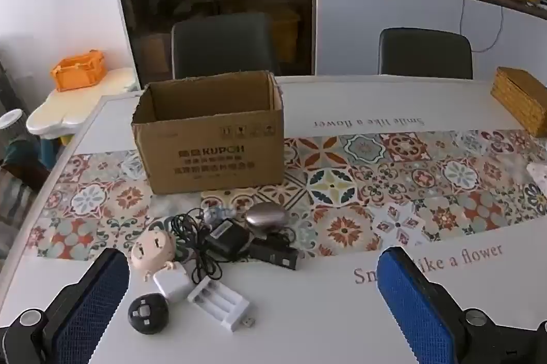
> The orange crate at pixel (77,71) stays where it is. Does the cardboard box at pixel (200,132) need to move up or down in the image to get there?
Up
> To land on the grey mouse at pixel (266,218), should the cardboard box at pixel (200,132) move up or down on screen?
Down
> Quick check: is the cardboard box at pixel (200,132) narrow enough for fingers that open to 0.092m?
No
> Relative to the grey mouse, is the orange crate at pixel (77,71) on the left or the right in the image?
Left
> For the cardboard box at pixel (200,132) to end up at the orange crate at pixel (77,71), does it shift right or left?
Left
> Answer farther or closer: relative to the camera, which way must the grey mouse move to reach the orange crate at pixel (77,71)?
Farther
